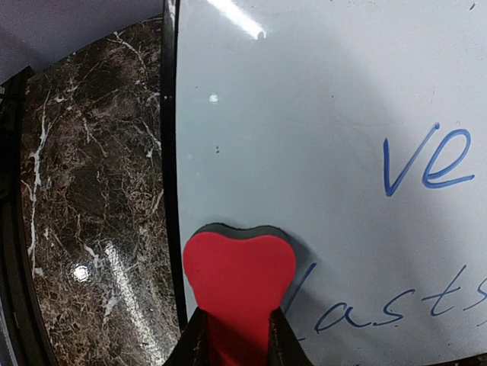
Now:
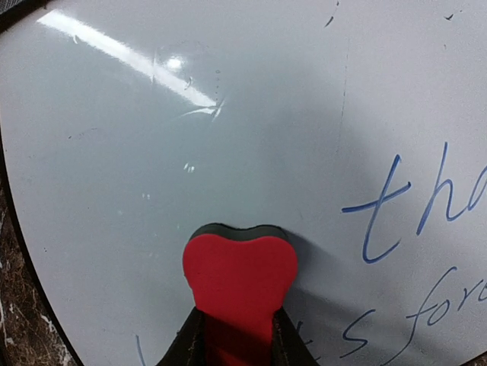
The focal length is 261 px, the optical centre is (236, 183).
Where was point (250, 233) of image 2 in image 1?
on the gripper
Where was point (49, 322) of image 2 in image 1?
[94, 256]
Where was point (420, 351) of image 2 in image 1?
out of view
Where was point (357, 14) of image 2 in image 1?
out of view
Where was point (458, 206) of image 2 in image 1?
out of view
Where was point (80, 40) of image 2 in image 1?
out of view
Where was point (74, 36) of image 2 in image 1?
out of view
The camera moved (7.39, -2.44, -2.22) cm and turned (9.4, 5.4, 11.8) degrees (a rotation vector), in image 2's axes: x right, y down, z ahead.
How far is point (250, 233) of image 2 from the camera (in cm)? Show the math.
Same point in image 1: it moves with the camera, so can't triangulate
Estimated depth ≈ 9.1 cm
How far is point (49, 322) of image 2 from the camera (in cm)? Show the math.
Same point in image 1: (94, 256)
Lens distortion: too large to triangulate
Estimated depth ≈ 20.3 cm
